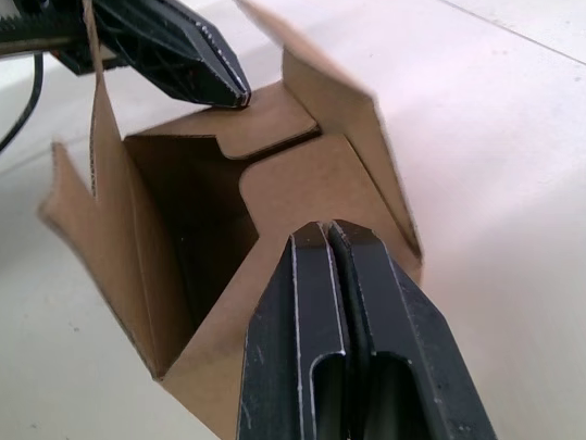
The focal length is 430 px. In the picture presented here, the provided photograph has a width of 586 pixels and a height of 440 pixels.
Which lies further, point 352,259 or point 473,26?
point 473,26

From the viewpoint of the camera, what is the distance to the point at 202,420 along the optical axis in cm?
10.2

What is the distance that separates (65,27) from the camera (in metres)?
0.15

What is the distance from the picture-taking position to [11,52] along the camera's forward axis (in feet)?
0.49

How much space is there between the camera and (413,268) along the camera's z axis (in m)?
0.10

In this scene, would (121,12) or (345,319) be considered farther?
(121,12)

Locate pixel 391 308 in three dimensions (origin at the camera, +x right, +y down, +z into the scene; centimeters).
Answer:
(1.5, 1.3, 6.4)

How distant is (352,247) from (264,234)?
0.04 metres

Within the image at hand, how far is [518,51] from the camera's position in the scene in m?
0.25

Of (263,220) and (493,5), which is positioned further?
(493,5)

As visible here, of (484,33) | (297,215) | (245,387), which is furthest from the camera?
(484,33)

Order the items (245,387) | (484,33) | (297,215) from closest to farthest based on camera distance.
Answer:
1. (245,387)
2. (297,215)
3. (484,33)

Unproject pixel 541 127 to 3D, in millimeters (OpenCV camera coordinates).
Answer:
(121, -45, 205)

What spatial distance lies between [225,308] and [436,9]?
291 mm

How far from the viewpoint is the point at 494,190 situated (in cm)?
18.5

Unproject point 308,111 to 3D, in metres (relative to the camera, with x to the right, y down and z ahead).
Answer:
(0.005, -0.037, 0.145)

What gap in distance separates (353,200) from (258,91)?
0.07m

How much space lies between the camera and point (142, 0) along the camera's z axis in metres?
0.14

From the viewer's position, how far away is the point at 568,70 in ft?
0.74

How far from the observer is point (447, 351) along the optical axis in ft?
0.20

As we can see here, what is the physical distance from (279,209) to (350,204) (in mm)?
20

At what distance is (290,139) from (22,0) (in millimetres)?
121
